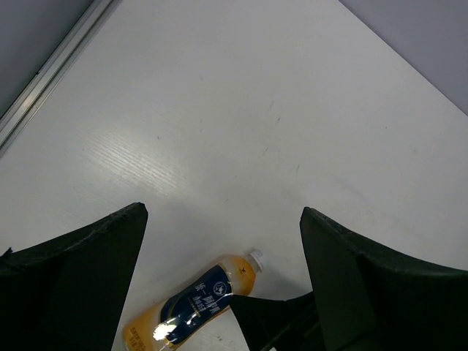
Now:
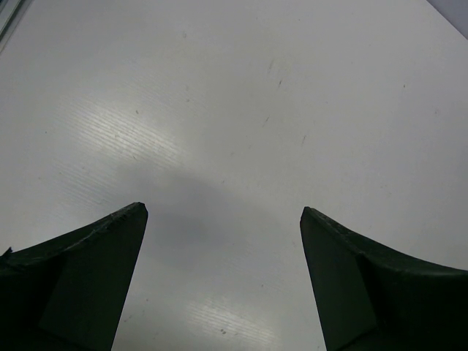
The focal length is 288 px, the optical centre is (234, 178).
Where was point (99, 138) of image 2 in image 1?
[125, 157]
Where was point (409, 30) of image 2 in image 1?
[390, 81]
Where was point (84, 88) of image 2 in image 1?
[117, 115]
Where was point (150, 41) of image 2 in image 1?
[173, 81]
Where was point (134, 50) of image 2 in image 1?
[160, 88]
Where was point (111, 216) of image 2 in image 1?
on the gripper
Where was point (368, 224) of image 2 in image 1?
hidden
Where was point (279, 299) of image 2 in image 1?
hidden
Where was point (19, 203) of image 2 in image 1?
[54, 207]
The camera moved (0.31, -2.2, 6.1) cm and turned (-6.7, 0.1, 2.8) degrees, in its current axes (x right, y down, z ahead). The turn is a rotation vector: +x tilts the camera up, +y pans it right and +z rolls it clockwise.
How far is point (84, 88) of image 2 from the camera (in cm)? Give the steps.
Match in image 1: (117, 115)
Lens distortion: small
Without the rotation = (117, 115) rotated by (6.7, -0.1, -2.8) degrees = (109, 85)
Shift in x = 109 - 84 = 25 px
Pixels from centre = 109 - 234 = -125 px
Depth = (focal length * move right - pixels from centre * move ahead) / shift = (288 * 0.31 - (-125) * 6.1) / 25 = (89.28 - (-762.5)) / 25 = 851.78 / 25 = 34.1 cm
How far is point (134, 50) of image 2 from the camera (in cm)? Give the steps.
Match in image 1: (160, 88)
Lens distortion: small
Without the rotation = (160, 88) rotated by (6.7, -0.1, -2.8) degrees = (151, 53)
Shift in x = 151 - 134 = 17 px
Pixels from centre = 151 - 234 = -83 px
Depth = (focal length * move right - pixels from centre * move ahead) / shift = (288 * 0.31 - (-83) * 6.1) / 17 = (89.28 - (-506.3)) / 17 = 595.58 / 17 = 35.0 cm
